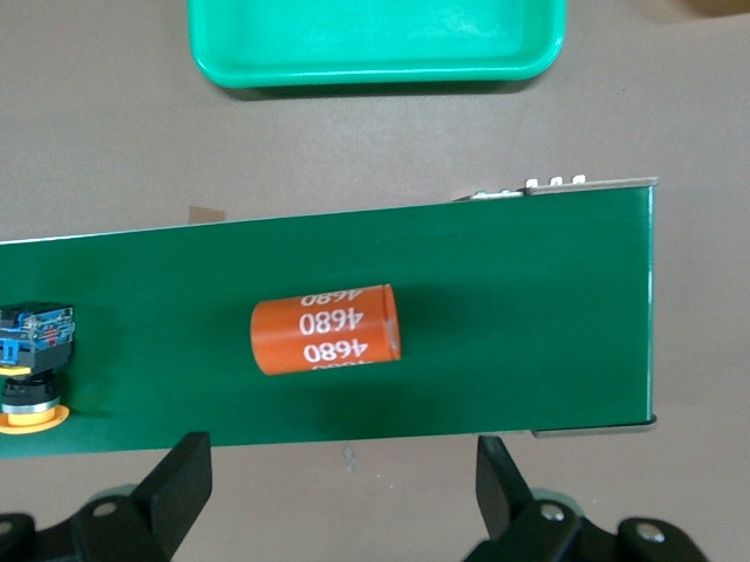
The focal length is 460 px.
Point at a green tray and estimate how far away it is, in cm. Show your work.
Pixel: (249, 43)
Endpoints: (191, 43), (561, 43)
Apparent size = 561 - 191 = 370 px
True size ≈ 25.1 cm
Depth = focal length · true size / apparent size = 460 · 25.1 / 370 = 31.2 cm
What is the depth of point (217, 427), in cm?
29.8
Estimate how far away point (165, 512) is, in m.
0.118
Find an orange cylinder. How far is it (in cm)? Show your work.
Pixel: (340, 328)
Endpoints: (251, 339), (398, 321)
Apparent size = √((398 - 251)² + (339 - 321)²) = 148 px
True size ≈ 8.2 cm
Depth = focal length · true size / apparent size = 460 · 8.2 / 148 = 25.5 cm
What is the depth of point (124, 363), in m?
0.295
